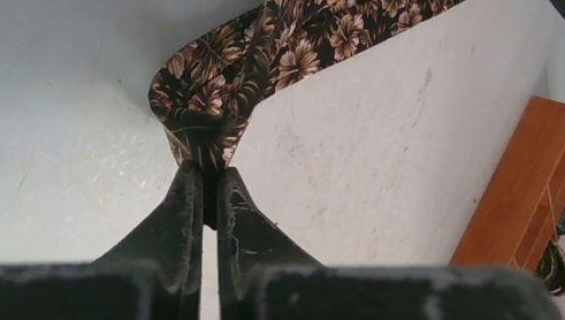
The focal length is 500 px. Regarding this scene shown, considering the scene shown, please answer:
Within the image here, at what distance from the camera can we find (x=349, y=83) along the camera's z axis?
0.28 meters

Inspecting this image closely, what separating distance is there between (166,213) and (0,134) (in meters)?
0.07

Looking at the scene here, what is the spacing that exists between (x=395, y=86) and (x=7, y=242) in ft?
0.79

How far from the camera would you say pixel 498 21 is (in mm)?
417

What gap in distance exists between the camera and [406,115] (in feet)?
1.14

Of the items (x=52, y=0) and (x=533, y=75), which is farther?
(x=533, y=75)

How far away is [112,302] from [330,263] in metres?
0.31

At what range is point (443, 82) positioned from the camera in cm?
37.4

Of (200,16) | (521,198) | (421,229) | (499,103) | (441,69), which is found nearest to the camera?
(200,16)

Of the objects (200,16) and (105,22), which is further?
(200,16)

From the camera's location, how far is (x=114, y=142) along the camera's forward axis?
0.555 feet

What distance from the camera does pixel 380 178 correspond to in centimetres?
35.0

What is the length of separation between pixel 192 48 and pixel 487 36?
30.8 centimetres

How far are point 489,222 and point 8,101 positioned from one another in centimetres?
51.5

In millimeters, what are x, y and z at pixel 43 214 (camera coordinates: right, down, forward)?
(-80, 18, 158)

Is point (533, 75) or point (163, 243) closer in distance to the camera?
point (163, 243)

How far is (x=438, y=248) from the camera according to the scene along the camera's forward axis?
0.51m

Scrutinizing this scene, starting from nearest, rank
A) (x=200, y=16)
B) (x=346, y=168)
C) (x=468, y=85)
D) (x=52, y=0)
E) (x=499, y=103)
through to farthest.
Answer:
(x=52, y=0) < (x=200, y=16) < (x=346, y=168) < (x=468, y=85) < (x=499, y=103)

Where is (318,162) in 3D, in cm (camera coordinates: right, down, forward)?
(1.9, 0.1, 28.1)

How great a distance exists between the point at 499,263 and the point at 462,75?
228 millimetres

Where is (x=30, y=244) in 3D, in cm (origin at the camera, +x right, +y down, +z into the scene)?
(-8.4, 2.8, 15.8)

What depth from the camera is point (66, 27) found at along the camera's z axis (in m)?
0.14

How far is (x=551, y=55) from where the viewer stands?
580mm
